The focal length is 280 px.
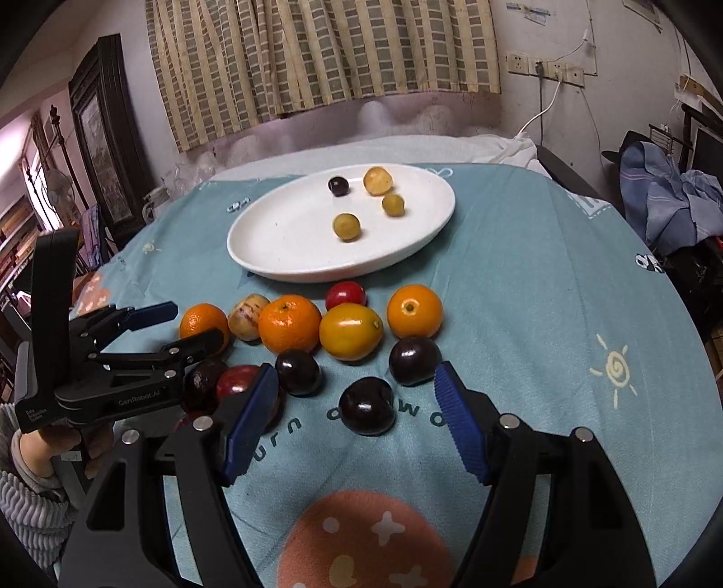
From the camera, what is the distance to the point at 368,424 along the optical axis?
133 millimetres

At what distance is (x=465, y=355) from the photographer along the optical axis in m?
0.16

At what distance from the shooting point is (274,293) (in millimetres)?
250

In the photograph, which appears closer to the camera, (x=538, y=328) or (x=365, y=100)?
(x=538, y=328)

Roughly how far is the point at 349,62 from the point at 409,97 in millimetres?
266

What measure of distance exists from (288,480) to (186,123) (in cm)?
149.2

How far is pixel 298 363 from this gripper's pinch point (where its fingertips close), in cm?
4.8

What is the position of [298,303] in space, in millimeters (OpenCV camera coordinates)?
(-41, 5, 187)

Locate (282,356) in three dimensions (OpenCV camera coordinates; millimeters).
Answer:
(-46, 37, 163)

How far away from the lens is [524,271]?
187 mm

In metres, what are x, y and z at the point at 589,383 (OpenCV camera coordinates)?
(0.130, 0.049, 0.109)

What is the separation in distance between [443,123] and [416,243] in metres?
0.96

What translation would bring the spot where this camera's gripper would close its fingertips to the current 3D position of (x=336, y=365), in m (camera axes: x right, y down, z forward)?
(-0.016, 0.010, 0.053)

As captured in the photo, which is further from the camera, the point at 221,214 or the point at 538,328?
the point at 221,214

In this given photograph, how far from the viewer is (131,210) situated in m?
1.17

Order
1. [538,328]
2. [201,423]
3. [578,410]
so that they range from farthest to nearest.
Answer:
[538,328]
[578,410]
[201,423]

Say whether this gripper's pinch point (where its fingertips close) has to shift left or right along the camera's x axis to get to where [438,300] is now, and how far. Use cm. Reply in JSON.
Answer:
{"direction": "right", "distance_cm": 5.0}

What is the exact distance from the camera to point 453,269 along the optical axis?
219 mm

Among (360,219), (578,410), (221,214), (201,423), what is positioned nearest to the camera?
(201,423)

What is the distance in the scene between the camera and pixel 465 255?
0.23 meters

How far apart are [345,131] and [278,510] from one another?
46.62 inches

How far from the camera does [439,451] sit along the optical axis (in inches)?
4.93

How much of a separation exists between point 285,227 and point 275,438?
0.850 feet

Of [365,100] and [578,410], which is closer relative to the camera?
[578,410]

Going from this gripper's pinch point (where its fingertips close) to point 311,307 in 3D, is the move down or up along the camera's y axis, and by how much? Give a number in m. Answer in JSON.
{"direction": "up", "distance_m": 0.028}

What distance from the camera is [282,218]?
0.35 meters

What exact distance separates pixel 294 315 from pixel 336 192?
24.6 cm
